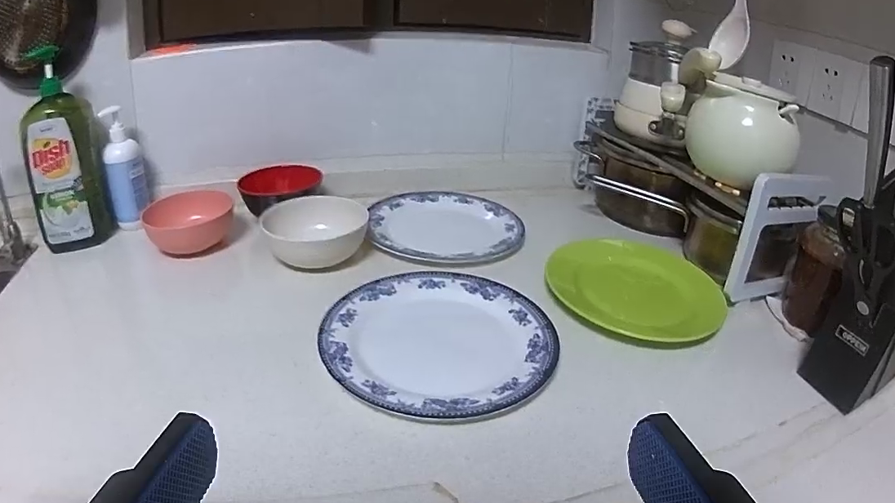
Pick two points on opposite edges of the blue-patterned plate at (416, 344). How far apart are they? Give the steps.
Actual size: about 21.8 cm
Edges: (317, 340), (559, 352)
Apparent size = sqrt((559 - 317)^2 + (352 - 340)^2) = 242 px
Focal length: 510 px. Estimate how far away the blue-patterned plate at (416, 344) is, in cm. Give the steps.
Depth = focal length * actual size / apparent size = 510 * 21.8 / 242 = 45.9 cm
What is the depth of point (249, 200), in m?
0.640
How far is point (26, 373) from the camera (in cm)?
38.3
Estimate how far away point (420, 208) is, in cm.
75.0
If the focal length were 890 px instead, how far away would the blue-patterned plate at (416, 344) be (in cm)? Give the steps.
Depth = focal length * actual size / apparent size = 890 * 21.8 / 242 = 80.2 cm
